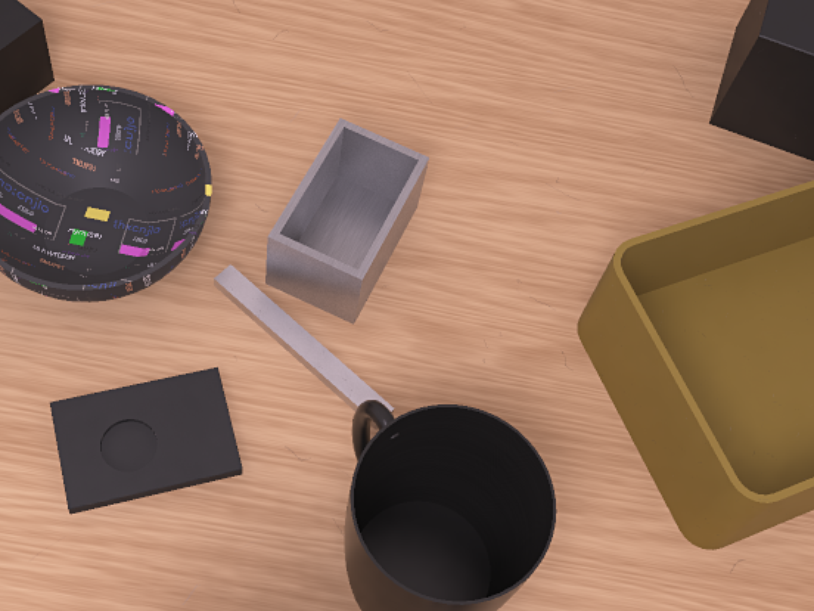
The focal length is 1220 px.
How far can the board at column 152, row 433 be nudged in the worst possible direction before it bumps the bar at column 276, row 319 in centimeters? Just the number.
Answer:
3.9
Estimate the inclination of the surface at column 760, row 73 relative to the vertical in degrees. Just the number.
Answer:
0
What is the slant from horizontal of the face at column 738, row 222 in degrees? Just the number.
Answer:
90
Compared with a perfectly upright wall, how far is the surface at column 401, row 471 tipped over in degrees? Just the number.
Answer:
6
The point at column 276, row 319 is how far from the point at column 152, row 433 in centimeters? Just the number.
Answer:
10.0
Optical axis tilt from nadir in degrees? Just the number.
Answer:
29
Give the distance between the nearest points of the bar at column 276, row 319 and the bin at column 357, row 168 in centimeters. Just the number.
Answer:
0.9
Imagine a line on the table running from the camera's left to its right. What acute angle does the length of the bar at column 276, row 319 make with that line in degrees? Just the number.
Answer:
42
